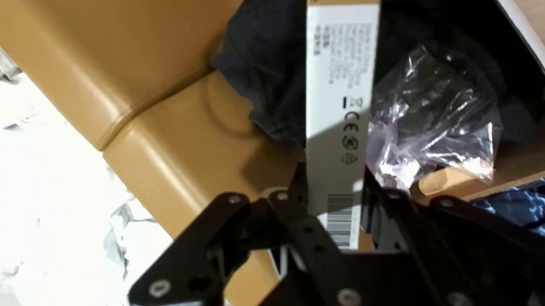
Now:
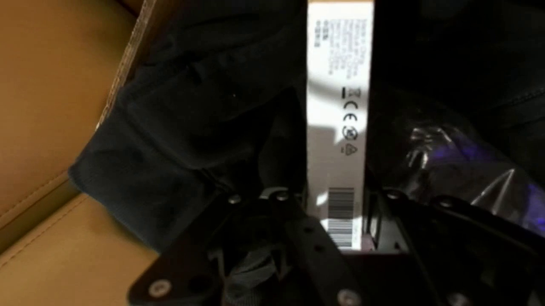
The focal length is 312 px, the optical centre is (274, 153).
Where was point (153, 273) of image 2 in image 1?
on the gripper
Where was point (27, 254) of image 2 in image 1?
[203, 87]
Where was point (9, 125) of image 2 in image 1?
[196, 29]
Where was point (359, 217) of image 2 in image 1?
moved
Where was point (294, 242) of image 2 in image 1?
on the gripper
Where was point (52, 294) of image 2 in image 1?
[211, 104]
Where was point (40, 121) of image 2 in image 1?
[207, 30]
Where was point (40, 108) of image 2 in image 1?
[207, 23]
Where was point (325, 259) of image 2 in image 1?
on the gripper
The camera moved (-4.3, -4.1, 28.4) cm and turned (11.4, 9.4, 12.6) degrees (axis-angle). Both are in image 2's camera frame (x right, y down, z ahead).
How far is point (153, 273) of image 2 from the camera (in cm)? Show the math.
Same point in image 1: it moves with the camera, so can't triangulate
Depth by eye ≈ 8.5 cm
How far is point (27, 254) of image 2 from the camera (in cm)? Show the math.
Same point in image 1: (203, 87)
Lens distortion: small
With the camera's turn undone = (203, 87) rotated by (-11.4, -9.4, -12.6) degrees = (142, 171)
Parallax in x = 142 - 27 = 115 px
Pixels from centre = 142 - 274 = -132 px
Depth = (focal length * move right - pixels from centre * move ahead) / parallax = (312 * (-4.3) - (-132) * 28.4) / 115 = (-1341.6 - (-3748.8)) / 115 = 2407.2 / 115 = 20.9 cm
